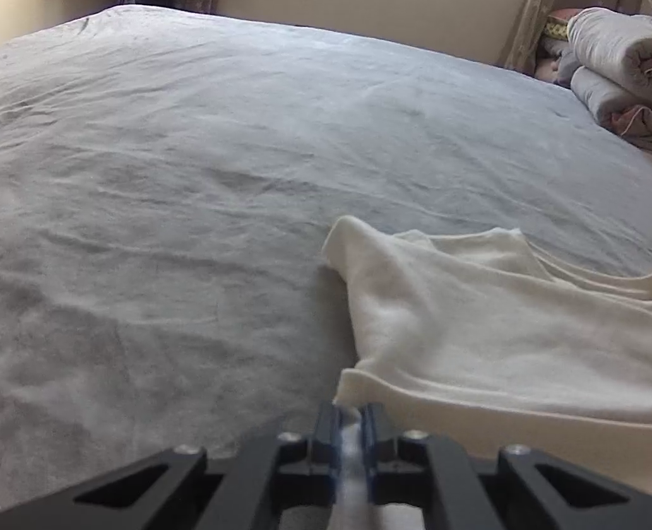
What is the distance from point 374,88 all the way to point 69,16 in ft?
6.445

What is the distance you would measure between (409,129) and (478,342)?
362 mm

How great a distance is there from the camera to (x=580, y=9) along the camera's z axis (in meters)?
1.833

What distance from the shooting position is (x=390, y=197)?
0.353 meters

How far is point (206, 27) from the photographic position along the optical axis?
1090 millimetres

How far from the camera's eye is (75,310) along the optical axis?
0.662 feet

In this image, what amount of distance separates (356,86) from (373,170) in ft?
1.071

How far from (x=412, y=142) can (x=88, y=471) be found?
0.431 metres

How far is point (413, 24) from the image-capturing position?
2124 mm

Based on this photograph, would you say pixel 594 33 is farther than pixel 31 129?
Yes

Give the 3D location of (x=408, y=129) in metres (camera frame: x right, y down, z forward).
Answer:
(0.092, -0.155, 0.514)

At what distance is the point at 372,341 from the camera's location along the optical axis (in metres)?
0.185

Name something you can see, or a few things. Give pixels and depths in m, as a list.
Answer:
- bed (165, 174): 0.331 m

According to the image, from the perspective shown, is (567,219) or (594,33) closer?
(567,219)

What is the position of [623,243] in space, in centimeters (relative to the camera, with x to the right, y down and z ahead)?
(27.1, -2.4, 37.0)

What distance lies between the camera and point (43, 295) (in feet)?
0.674

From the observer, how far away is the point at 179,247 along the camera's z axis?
0.258 metres
